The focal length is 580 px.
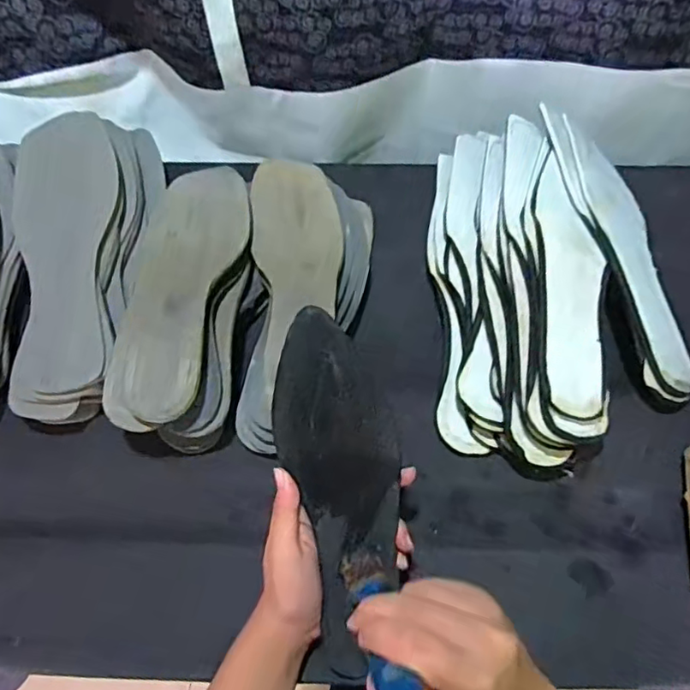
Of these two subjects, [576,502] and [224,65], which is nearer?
[576,502]

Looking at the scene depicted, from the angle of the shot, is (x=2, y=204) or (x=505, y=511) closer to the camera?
(x=505, y=511)

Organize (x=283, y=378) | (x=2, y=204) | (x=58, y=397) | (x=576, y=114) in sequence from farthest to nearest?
(x=576, y=114)
(x=2, y=204)
(x=58, y=397)
(x=283, y=378)

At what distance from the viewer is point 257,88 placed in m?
0.711

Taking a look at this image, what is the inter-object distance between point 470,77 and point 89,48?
46.1 centimetres

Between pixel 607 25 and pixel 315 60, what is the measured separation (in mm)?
312

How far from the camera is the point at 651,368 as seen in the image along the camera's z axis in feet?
1.534

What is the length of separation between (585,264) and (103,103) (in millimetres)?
620

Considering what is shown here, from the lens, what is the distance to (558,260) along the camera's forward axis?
1.551 ft

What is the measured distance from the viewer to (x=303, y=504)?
377 millimetres

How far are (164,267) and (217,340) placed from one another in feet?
0.243

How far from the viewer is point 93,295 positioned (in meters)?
0.472

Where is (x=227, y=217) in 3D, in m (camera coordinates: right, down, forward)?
(-0.101, -0.105, 0.511)

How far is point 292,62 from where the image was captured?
67.2cm

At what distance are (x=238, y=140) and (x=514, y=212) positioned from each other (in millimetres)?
453

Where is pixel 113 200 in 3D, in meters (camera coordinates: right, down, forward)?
(-0.196, -0.117, 0.502)

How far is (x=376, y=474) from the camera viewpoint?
378 millimetres

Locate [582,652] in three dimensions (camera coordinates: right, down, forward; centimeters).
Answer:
(17.4, 22.6, 39.8)

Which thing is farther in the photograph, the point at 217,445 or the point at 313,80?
the point at 313,80

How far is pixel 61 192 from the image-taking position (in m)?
0.509

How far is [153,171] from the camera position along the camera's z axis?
558 millimetres

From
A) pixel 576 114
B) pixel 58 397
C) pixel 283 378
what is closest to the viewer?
pixel 283 378

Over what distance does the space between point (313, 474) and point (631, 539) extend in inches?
10.09
